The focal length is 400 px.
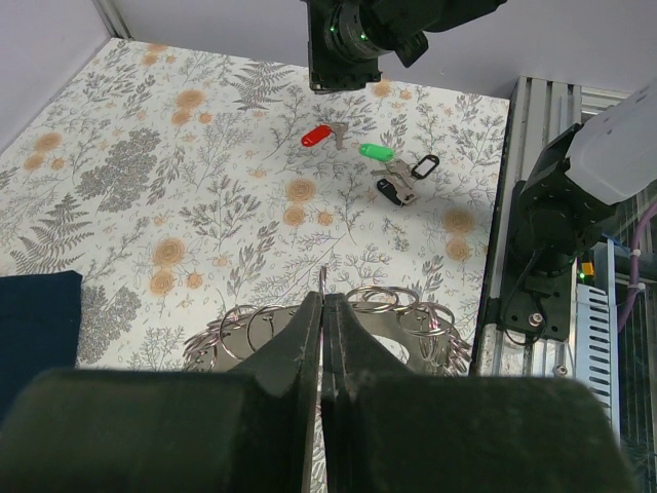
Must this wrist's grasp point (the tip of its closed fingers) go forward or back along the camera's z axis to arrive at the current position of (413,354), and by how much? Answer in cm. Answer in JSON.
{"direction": "forward", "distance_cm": 25.5}

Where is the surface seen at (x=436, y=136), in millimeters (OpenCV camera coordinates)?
(149, -163, 559)

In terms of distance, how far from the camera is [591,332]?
1.346ft

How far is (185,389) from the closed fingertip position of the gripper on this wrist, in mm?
118

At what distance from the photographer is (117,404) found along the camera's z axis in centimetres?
3.1

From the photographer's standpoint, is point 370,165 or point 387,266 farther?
point 370,165

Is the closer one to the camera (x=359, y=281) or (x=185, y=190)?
(x=359, y=281)

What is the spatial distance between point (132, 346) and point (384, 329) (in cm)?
27.2

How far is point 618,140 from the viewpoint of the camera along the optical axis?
0.948ft

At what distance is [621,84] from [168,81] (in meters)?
0.699

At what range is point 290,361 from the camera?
8.3 cm

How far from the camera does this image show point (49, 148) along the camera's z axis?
590 mm

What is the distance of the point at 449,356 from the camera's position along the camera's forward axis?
0.403m

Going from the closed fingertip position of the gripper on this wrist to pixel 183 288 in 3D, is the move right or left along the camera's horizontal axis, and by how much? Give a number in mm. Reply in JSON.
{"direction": "left", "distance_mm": 168}

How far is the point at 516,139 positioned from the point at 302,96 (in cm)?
32.1

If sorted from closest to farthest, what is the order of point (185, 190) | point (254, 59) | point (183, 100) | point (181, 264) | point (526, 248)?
point (526, 248), point (181, 264), point (185, 190), point (183, 100), point (254, 59)

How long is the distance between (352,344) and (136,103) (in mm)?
674

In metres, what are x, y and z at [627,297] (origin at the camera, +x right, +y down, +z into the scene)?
(0.323, 0.050, 0.429)

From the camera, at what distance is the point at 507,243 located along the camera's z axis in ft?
1.514

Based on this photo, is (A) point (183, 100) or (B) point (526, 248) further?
(A) point (183, 100)

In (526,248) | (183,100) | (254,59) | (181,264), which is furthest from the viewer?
(254,59)

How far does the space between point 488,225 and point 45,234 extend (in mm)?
561

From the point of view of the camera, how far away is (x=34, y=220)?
523mm

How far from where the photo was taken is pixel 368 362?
8.3 cm

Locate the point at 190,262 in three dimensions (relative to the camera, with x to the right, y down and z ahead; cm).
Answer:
(-16.9, 1.3, 47.9)

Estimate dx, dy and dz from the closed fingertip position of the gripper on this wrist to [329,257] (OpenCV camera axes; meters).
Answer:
(0.001, -0.012, 0.323)

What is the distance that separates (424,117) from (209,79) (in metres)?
0.353
